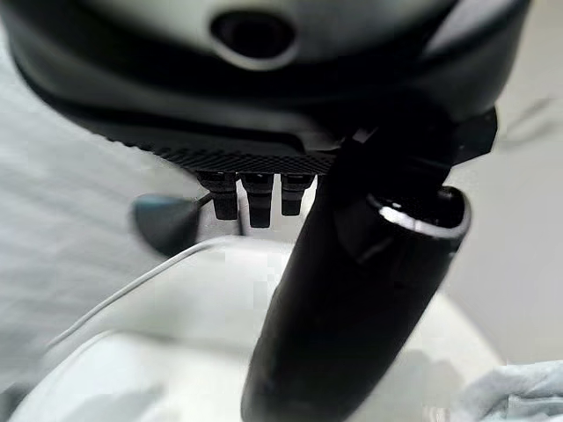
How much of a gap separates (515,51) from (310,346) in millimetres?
106

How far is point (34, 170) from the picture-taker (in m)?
0.632

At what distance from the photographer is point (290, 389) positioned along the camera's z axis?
11.4 cm

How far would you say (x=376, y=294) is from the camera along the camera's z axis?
0.258 ft

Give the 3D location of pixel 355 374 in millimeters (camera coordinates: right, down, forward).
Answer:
(23, 56, 98)

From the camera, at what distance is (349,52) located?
0.057 meters

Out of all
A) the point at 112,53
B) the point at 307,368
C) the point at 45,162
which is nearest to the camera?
the point at 112,53

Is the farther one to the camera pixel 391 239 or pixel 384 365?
pixel 384 365

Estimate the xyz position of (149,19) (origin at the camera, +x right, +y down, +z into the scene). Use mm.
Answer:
(-27, -38, 50)

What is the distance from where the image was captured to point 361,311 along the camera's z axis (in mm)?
82

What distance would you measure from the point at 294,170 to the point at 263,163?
0.010 metres

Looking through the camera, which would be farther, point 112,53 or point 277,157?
point 277,157

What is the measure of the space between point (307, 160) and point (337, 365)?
75 millimetres

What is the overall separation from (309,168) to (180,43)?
43 mm

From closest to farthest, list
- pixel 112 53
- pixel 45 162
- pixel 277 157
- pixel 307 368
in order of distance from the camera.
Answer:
pixel 112 53
pixel 277 157
pixel 307 368
pixel 45 162

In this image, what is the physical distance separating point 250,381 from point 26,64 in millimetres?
132

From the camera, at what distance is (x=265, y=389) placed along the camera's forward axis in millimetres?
118

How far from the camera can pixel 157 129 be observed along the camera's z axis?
6.6 centimetres

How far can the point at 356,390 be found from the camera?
4.11 inches

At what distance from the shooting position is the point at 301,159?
0.252 feet

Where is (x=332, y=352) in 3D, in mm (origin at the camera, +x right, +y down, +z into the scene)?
(14, 48, 96)

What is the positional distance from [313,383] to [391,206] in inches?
3.32

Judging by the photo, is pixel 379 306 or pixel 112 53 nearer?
pixel 112 53
